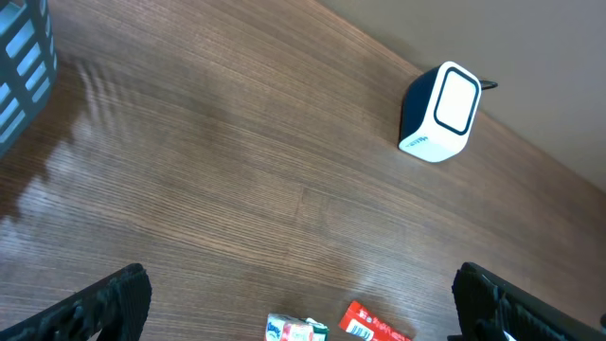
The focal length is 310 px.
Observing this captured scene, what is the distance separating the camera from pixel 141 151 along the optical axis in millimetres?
299

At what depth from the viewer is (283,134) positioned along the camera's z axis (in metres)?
0.377

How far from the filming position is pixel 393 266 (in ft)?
1.343

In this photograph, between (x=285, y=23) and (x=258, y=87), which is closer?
(x=258, y=87)

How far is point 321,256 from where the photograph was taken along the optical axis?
364mm

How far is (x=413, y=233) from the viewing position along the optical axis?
17.32 inches

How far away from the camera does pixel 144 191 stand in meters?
0.292

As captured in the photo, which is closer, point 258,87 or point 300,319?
point 300,319

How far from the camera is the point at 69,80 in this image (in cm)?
28.4

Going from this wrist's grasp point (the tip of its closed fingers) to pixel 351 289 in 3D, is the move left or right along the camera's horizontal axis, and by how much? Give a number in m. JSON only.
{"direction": "right", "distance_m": 0.059}

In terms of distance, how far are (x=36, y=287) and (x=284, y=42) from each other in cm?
36.5

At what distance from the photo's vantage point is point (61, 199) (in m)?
0.261

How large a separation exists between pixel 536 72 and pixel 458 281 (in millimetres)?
559

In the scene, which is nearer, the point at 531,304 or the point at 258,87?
the point at 531,304

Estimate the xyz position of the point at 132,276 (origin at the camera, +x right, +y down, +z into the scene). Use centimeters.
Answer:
(-4.9, 3.0, 8.6)

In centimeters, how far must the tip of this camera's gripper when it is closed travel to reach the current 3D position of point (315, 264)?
27.3

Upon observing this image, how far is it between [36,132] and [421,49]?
51.6 centimetres

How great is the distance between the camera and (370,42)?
0.488 m

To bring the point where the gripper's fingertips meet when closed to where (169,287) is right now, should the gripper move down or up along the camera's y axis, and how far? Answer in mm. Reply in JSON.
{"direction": "down", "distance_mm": 74}

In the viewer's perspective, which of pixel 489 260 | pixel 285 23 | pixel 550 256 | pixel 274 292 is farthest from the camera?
pixel 550 256

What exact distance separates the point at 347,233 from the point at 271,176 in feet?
0.396

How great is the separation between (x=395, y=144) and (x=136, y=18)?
0.366 meters

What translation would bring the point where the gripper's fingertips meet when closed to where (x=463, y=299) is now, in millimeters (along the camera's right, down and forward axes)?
(49, 4, -4)

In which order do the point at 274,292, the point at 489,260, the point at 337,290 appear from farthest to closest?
the point at 489,260, the point at 337,290, the point at 274,292

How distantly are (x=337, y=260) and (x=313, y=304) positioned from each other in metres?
0.058

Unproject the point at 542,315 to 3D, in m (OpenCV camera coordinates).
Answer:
(0.050, 0.030, 0.063)

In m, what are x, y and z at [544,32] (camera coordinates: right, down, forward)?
(0.344, -0.198, 0.434)
